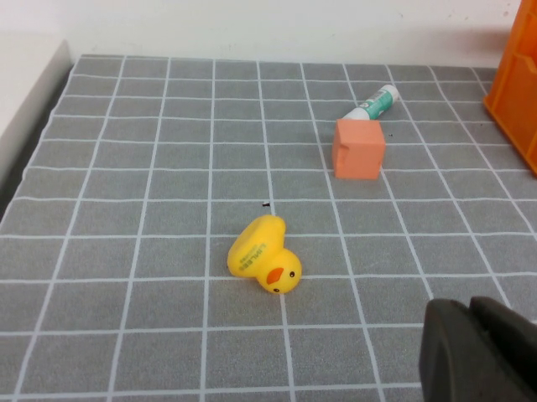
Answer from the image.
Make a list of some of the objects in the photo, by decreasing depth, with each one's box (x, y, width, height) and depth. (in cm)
- white and teal tube: [343, 85, 56, 35]; 48.5 cm
- orange plastic bin: [484, 0, 53, 175]; 47.4 cm
- orange cube: [332, 119, 54, 60]; 41.1 cm
- yellow rubber duck: [227, 215, 75, 79]; 32.6 cm

